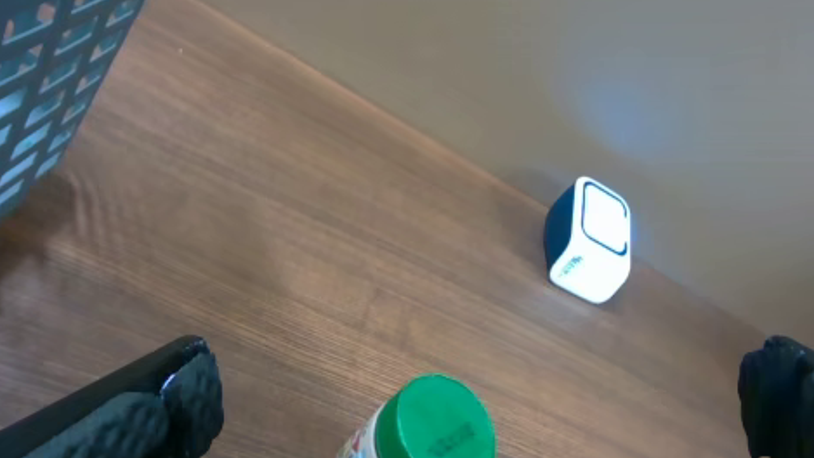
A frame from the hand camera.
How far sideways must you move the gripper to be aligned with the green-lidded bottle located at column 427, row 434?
left by 2.2cm

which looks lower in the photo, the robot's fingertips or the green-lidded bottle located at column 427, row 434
the green-lidded bottle located at column 427, row 434

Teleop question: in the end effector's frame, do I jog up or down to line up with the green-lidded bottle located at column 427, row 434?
down

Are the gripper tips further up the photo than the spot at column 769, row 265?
no

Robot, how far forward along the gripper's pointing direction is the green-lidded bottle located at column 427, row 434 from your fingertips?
roughly 7.5cm

